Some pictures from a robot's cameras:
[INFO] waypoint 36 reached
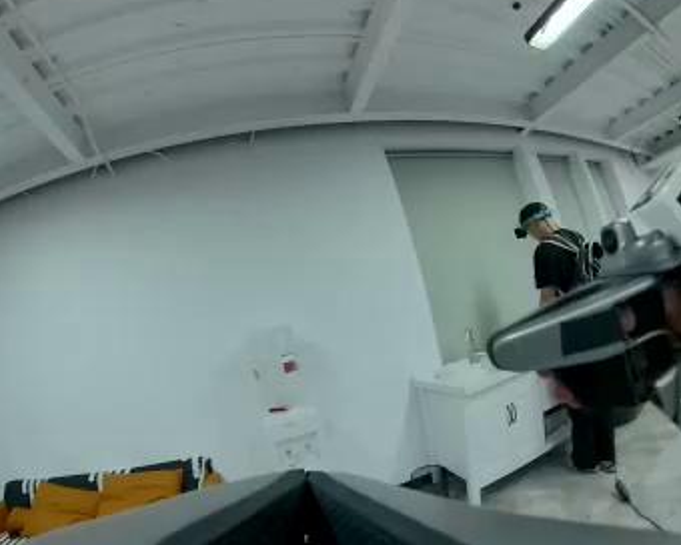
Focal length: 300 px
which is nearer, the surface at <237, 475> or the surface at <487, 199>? the surface at <237, 475>
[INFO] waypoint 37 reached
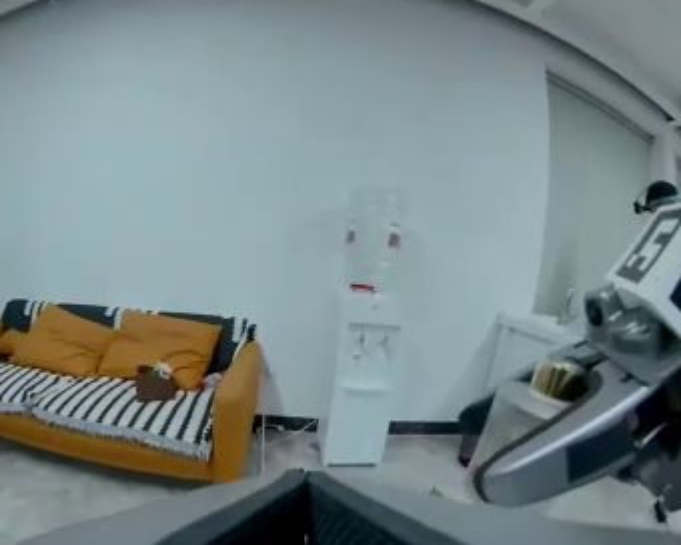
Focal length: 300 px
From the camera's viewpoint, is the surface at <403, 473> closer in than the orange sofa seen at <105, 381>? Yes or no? no
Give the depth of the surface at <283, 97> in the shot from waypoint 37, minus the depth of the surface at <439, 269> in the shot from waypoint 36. -0.98 m
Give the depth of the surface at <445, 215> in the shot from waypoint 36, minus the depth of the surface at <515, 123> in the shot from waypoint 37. 0.93 m
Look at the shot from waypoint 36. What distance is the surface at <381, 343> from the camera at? approx. 2.04 m
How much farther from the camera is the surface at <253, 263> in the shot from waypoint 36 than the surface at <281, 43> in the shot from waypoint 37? 0.43 m
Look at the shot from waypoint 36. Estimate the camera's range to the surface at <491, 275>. approx. 2.67 m
